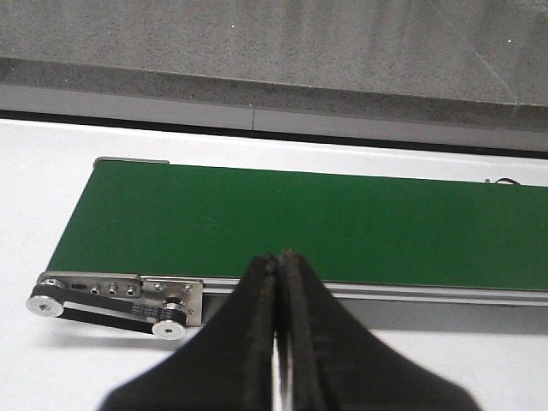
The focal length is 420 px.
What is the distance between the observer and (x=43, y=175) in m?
0.528

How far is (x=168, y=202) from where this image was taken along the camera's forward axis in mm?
419

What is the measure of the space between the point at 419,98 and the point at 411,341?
0.339 metres

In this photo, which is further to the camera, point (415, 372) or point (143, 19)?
point (143, 19)

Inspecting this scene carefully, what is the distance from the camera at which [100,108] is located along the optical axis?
60.9 cm

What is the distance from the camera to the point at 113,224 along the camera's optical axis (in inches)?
15.37

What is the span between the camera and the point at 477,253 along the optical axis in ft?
1.336

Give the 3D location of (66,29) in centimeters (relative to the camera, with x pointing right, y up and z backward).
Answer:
(-31.4, 23.6, -63.8)

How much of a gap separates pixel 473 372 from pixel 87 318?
1.133ft

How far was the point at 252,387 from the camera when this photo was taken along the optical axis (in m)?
0.061

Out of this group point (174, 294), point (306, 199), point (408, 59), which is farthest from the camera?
point (408, 59)

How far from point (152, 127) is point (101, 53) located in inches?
4.72

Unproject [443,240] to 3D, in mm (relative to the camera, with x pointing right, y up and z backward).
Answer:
(167, -53, -416)

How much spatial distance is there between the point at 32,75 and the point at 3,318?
33.6 cm

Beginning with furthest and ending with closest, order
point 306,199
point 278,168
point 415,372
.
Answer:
point 278,168 > point 306,199 > point 415,372

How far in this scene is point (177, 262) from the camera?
36.6cm

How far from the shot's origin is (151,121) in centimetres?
62.7

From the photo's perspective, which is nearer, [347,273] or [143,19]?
[347,273]

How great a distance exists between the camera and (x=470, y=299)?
38.5 cm

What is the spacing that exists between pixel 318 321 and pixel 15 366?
14.73 inches

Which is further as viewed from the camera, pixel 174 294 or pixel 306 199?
pixel 306 199

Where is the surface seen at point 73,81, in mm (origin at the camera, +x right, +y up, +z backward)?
(-275, 143, -577)

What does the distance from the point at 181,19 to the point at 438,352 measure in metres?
0.633
